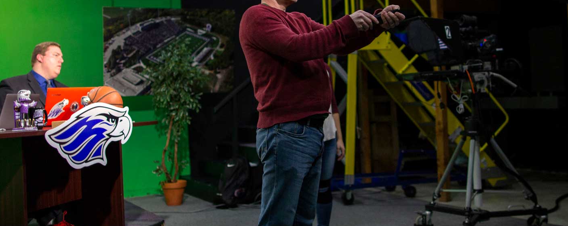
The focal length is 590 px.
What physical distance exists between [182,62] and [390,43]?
2.21m

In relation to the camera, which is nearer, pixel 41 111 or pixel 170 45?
pixel 41 111

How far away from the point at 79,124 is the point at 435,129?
4140 mm

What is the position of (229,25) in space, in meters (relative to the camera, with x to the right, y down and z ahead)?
(-0.64, -1.02, 6.94)

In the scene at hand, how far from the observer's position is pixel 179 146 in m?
6.96

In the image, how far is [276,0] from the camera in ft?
7.81

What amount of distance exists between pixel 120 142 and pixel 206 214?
226 cm

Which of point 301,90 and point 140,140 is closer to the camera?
point 301,90

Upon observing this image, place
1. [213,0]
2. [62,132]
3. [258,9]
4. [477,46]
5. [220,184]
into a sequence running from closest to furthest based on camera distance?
[258,9]
[62,132]
[477,46]
[220,184]
[213,0]

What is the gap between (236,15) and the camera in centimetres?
725

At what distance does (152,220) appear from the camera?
3987 mm

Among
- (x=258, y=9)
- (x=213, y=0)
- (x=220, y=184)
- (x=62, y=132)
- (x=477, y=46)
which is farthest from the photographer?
(x=213, y=0)

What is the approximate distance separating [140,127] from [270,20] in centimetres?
484

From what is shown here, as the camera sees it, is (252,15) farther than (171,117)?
No

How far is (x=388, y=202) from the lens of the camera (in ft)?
18.8

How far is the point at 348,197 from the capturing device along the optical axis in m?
5.62

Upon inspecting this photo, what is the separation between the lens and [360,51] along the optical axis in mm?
6181

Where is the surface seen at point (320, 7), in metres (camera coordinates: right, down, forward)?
(0.45, -1.30, 7.27)

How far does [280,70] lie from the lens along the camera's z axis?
7.38ft

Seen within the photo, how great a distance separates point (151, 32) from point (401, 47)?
2.92 metres

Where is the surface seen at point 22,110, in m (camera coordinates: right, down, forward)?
(-1.33, -0.01, 3.04)

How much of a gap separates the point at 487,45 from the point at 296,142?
7.65 ft

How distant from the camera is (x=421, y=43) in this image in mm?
4288
